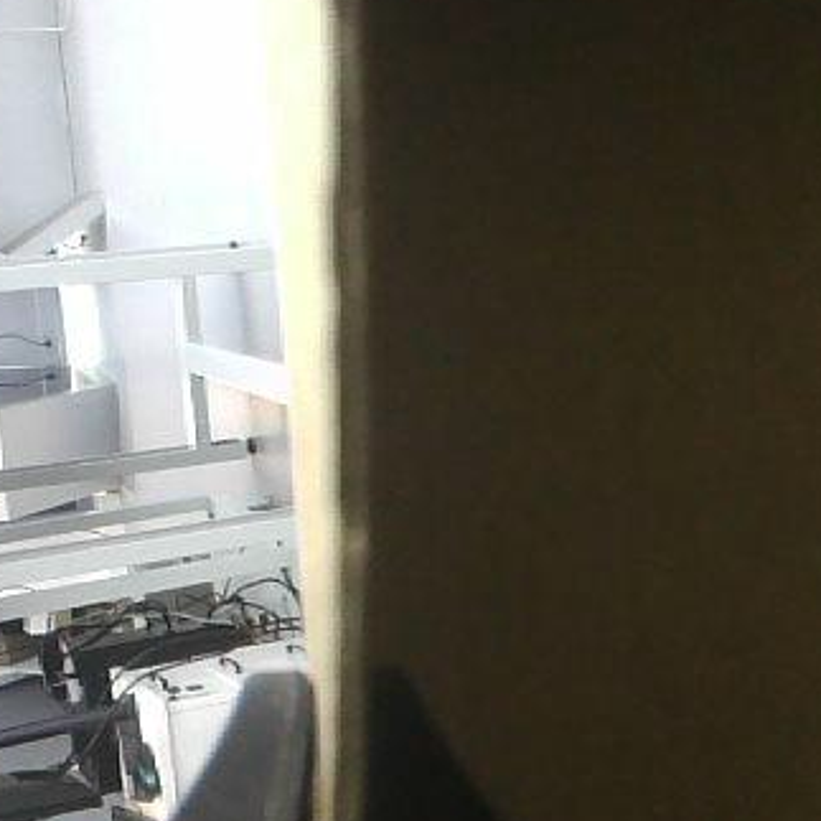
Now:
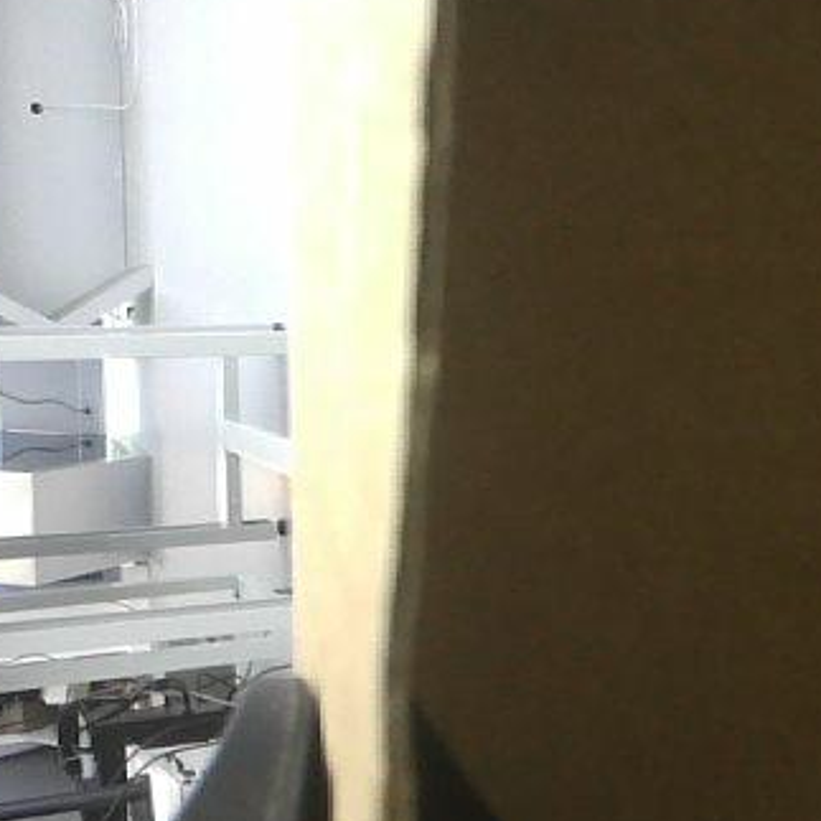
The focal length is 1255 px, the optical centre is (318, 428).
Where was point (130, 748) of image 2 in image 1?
[114, 671]
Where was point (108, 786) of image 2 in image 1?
[94, 708]
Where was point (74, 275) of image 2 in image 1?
[23, 205]
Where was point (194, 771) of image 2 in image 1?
[178, 689]
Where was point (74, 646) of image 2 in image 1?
[53, 576]
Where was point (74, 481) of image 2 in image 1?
[40, 414]
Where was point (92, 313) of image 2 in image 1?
[45, 244]
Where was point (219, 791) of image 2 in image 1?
on the gripper
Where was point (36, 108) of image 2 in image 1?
out of view
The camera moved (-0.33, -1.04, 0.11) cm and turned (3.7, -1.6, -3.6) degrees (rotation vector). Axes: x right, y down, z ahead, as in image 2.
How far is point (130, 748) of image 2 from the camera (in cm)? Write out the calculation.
Match in image 1: (114, 671)
Lens distortion: small
With the camera's turn undone = (114, 671) rotated by (-3.7, 1.6, 3.6) degrees = (130, 743)
Parallax in y = 743 − 748 = -5 px, too small to triangulate
Depth by eye ≈ 247.9 cm
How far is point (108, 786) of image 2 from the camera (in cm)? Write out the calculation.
Match in image 1: (94, 708)
Lens distortion: small
With the camera's turn undone = (94, 708) rotated by (-3.7, 1.6, 3.6) degrees = (107, 779)
Parallax in y = 779 − 786 = -7 px, too small to triangulate
Depth by eye ≈ 235.6 cm
